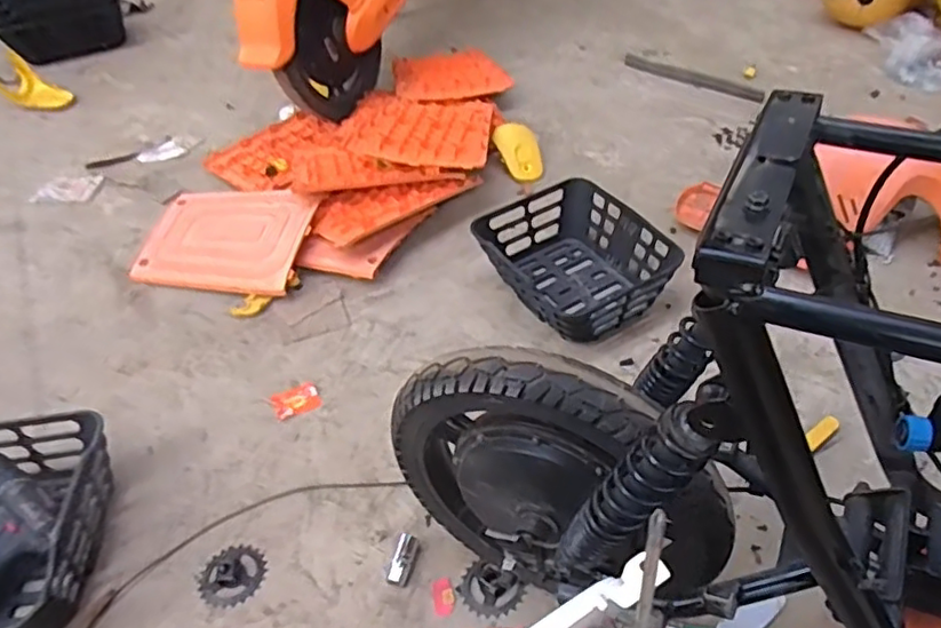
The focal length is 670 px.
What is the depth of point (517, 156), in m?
1.470
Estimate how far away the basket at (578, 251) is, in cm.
120.9
